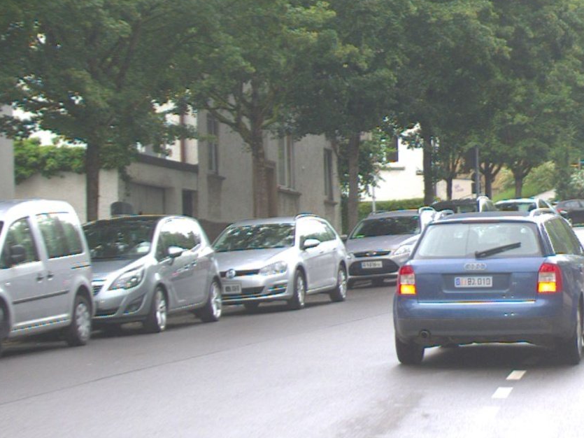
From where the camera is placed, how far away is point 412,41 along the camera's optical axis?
52.0m

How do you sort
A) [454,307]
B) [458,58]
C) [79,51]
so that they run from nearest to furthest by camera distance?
[454,307], [79,51], [458,58]

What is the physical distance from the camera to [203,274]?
32.9 m

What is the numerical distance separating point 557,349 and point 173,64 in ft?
63.2

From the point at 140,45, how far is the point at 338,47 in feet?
24.4

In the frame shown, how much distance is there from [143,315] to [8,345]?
5.28 meters

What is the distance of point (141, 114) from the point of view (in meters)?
40.1

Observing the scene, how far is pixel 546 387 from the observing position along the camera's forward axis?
19.4m

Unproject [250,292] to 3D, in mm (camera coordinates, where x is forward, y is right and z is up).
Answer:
(36926, -645, -1116)

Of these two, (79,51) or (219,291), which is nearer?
(219,291)

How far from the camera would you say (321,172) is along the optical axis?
62.5 meters

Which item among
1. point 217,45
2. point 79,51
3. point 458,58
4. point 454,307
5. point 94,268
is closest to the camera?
point 454,307

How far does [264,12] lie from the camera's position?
4071 cm

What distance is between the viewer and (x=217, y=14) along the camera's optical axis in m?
38.7

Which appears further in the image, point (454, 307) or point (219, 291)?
point (219, 291)

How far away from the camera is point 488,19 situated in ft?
179

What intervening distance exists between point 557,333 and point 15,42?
50.9 ft

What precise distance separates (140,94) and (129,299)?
7.05 metres

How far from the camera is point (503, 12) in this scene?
57.2 m

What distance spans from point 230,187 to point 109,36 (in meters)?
17.8

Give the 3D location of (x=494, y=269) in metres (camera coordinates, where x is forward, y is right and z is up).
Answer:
(21.09, 1.79, -0.44)

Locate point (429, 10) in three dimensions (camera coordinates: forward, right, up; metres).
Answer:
(47.20, 2.71, 4.09)

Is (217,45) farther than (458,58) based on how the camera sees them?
No
